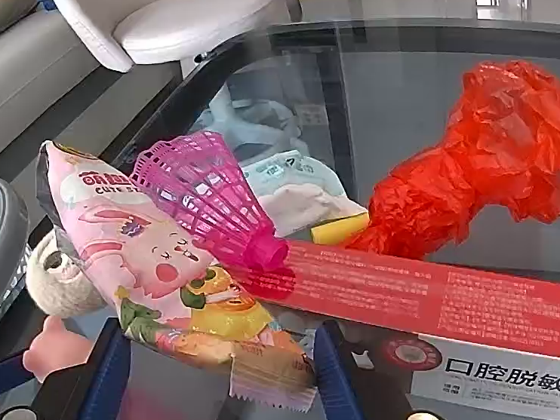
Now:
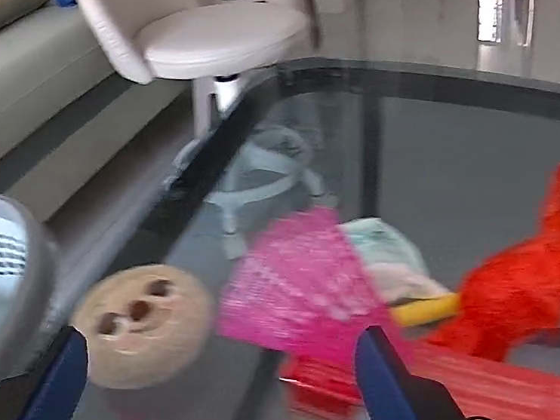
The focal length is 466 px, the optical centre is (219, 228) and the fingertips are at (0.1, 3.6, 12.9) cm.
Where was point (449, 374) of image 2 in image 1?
[332, 266]
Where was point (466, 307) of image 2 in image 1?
[372, 216]
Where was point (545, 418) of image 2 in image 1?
[432, 304]
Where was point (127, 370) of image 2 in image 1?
[67, 296]
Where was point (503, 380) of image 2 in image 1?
[383, 269]
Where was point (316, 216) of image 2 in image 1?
[195, 139]
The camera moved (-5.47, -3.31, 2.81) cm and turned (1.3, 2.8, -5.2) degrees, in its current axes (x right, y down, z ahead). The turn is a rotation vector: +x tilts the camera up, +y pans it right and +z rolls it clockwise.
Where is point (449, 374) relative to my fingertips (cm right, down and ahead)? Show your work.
Match in image 1: (332, 266)
Lens distortion: too large to triangulate
Estimated depth: about 15.6 cm
Right of the camera: about 8.8 cm
Down from the camera: about 5.6 cm
From the fingertips = (right, down, depth) - fingertips = (8.8, 5.6, 15.6) - (0.1, 3.6, 12.9) = (8.7, 2.0, 2.7) cm
Is that point where the fingertips would close? no
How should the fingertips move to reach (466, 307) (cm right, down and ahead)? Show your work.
Match in image 1: (372, 216)
Lens distortion: too large to triangulate
Estimated depth: about 20.7 cm
Right of the camera: about 12.3 cm
Down from the camera: about 3.9 cm
From the fingertips = (right, down, depth) - fingertips = (12.3, 3.9, 20.7) - (0.1, 3.6, 12.9) = (12.2, 0.3, 7.8) cm
Is that point where the fingertips would close? no
